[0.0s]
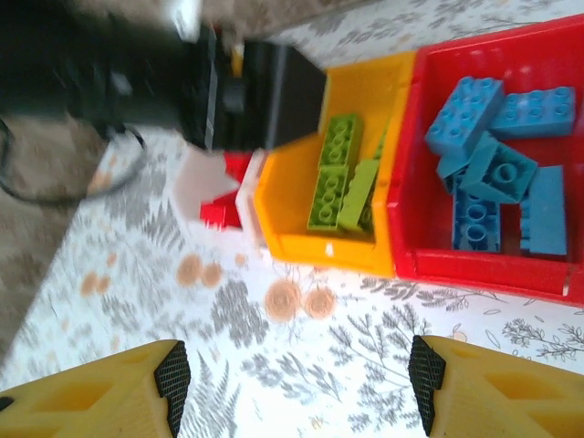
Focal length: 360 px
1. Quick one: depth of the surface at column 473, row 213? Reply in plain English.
0.267 m.
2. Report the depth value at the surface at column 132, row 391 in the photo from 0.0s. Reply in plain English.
Approximately 0.064 m.
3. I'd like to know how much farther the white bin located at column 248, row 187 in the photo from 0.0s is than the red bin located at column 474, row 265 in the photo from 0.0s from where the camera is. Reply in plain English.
The white bin located at column 248, row 187 in the photo from 0.0s is 0.091 m farther back.
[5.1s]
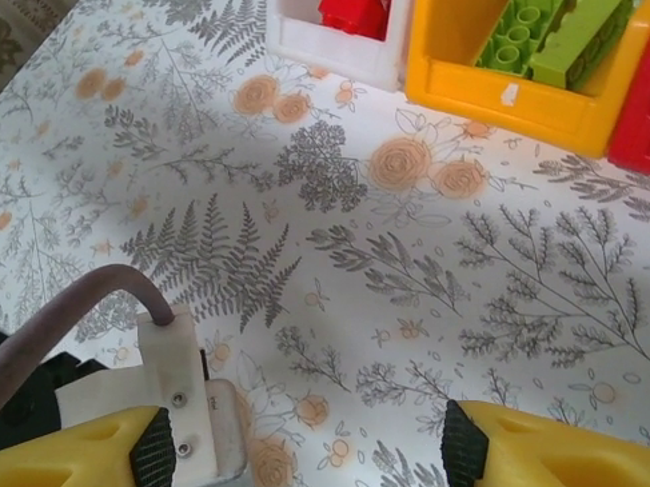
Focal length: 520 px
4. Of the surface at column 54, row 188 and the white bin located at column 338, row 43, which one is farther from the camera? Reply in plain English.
That would be the surface at column 54, row 188.
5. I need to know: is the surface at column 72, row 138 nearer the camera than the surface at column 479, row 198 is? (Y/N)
N.
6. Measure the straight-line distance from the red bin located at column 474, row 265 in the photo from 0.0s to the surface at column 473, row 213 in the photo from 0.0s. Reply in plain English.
roughly 0.051 m
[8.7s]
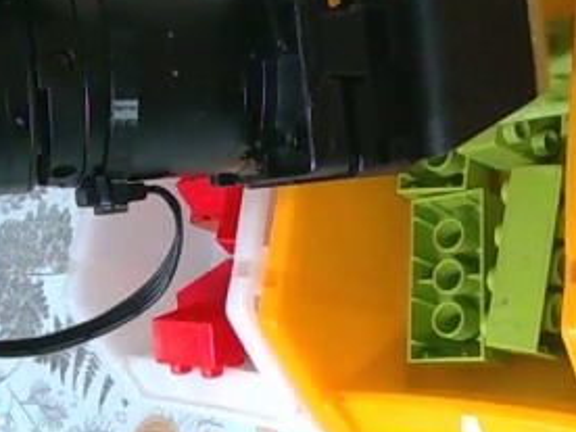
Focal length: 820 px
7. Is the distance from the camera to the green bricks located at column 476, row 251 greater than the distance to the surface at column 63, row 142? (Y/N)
Y.
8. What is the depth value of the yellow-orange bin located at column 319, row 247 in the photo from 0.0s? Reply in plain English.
Somewhere near 0.304 m.
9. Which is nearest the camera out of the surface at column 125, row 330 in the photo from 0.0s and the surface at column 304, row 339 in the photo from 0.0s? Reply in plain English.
The surface at column 304, row 339 in the photo from 0.0s, I think.
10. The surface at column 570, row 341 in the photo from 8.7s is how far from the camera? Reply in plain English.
0.213 m or so.
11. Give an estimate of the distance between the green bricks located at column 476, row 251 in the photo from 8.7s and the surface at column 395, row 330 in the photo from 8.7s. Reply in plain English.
Approximately 0.044 m.
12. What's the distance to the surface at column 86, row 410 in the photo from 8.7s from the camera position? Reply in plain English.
About 0.471 m.
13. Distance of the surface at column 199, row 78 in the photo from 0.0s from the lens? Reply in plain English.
Depth: 0.180 m.
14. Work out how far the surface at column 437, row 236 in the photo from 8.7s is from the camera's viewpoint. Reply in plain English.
Around 0.312 m.
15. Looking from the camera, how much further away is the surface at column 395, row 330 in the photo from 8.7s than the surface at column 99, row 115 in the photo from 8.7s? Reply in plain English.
About 0.129 m further away.
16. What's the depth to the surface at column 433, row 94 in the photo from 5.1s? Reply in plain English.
That's 0.313 m.
